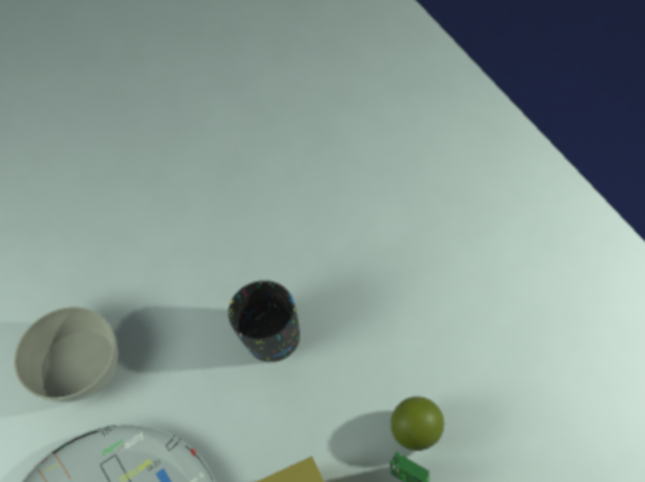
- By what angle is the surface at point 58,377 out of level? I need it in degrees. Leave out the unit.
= 0
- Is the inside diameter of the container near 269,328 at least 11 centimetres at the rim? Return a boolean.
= False
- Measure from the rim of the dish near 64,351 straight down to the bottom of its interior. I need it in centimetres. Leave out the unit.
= 4
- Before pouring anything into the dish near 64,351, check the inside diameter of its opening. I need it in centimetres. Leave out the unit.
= 10
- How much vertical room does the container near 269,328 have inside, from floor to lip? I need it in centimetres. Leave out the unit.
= 7
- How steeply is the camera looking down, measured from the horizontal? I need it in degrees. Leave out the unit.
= 59
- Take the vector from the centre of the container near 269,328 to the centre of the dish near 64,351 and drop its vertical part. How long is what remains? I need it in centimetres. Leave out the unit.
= 22
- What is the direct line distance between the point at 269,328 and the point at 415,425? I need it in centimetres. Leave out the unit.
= 22
